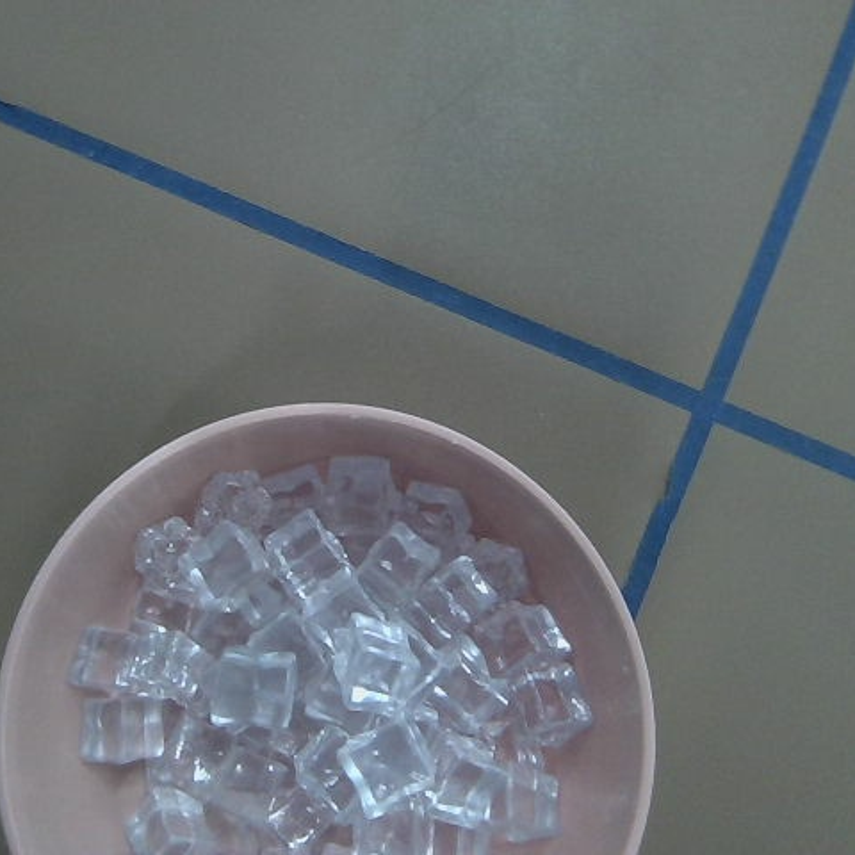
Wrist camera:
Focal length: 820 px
width across the ice at (x=250, y=684): 3.0 cm
dist the ice at (x=250, y=684) to the pink bowl at (x=63, y=806): 7.3 cm
